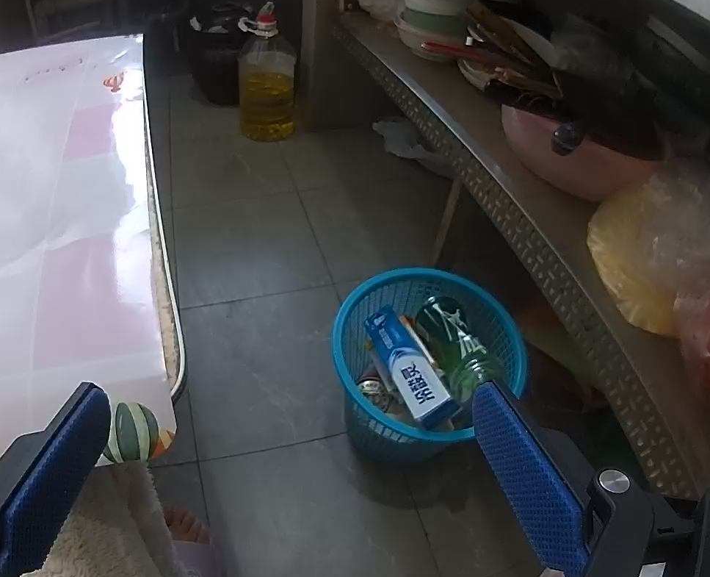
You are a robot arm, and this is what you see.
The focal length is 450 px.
### how much behind the spot at (299, 366) is the spot at (424, 192)
(Unit: centimetres) Number only.
34.1

### How far away does the spot at (288, 220) sit from the point where this was shot, in centimetres? Number only.
96.3

### I need the actual distance from the spot at (288, 220) to the spot at (299, 366), not the on-screen one. (Unit: centimetres) Number only.
36.1

### For the spot at (521, 388) and the spot at (618, 384), how much farther from the camera is the first, in centimetres? Number only.
13.0

